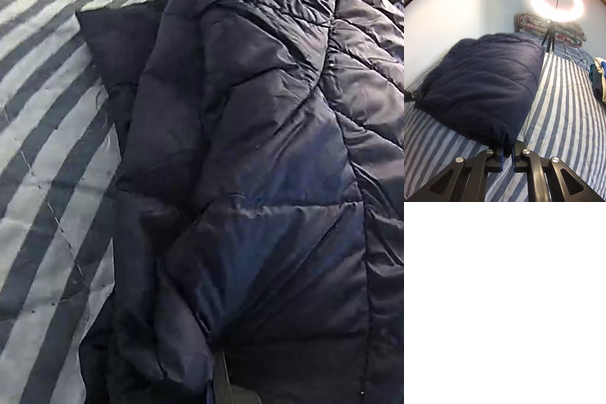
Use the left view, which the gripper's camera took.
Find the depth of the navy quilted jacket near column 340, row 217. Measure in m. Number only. 0.113
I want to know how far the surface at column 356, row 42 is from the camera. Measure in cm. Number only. 16.8
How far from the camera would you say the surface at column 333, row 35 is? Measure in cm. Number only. 16.6
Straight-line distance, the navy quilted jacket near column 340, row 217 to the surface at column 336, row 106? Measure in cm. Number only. 4.6
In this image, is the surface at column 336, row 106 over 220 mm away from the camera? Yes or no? No
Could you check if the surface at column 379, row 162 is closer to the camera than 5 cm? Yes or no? No
